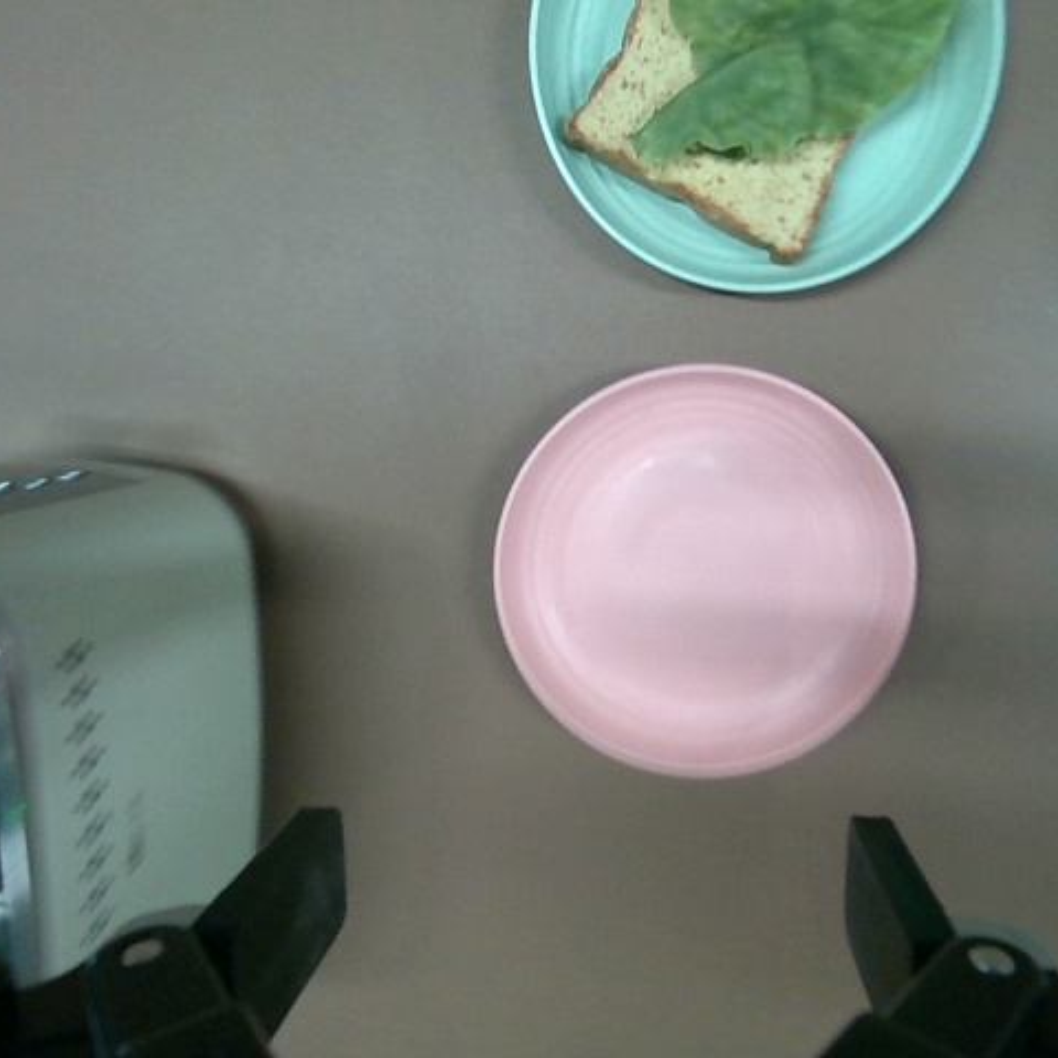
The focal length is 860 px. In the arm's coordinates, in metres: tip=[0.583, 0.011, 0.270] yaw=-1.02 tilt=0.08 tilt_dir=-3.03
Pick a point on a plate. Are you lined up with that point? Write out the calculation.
Plate: pixel (704, 571)
Where the gripper would land: (648, 577)
Gap right in the picture ≈ 0.027 m
Gap up in the picture ≈ 0.002 m
Picture right, in the arm's axes = (cos(yaw), sin(yaw)) = (cos(-1.02), sin(-1.02)) = (0.523, -0.852)
Picture up, in the arm's axes = (-sin(yaw), cos(yaw)) = (0.852, 0.523)
Move = gap right × picture right + gap up × picture up = 0.027 × (0.523, -0.852) + 0.002 × (0.852, 0.523) = (0.016, -0.022) m
Goal = tip + move = (0.583, 0.011) + (0.016, -0.022) = (0.599, -0.011) m
Distance to move = √(0.016² + (-0.022)²) = 0.027 m
Lined up (within 0.02 m)? 0.027 ≥ 0.02, so no
